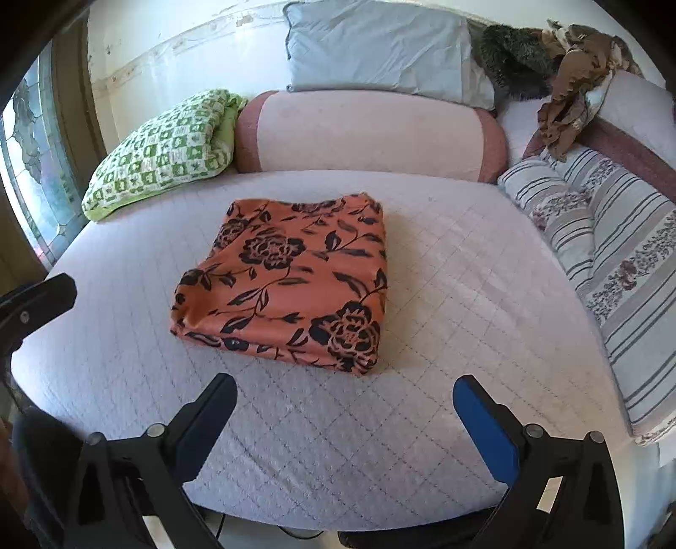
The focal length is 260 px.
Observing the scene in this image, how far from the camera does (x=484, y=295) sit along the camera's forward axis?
1.213ft

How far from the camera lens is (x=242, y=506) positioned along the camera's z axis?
0.619 ft

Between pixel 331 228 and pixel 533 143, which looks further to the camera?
pixel 533 143

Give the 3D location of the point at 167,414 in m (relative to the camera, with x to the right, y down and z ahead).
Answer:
(-0.217, 0.153, 0.252)

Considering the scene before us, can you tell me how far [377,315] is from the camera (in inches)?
11.84

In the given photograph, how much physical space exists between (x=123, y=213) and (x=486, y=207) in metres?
1.021

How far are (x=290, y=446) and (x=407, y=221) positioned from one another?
1.450 feet

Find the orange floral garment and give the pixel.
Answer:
(287,279)

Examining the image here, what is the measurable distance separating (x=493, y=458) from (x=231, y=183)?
73.3 centimetres

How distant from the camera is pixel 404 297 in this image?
365mm

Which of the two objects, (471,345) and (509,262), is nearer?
(471,345)

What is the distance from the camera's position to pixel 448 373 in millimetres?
289

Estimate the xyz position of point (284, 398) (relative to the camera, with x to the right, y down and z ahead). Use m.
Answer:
(-0.063, 0.117, 0.275)

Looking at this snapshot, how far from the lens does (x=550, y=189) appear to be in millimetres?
520

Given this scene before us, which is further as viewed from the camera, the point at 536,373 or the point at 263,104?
the point at 263,104

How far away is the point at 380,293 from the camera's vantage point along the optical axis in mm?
321

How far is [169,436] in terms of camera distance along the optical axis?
5.9 centimetres

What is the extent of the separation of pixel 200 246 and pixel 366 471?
459 millimetres
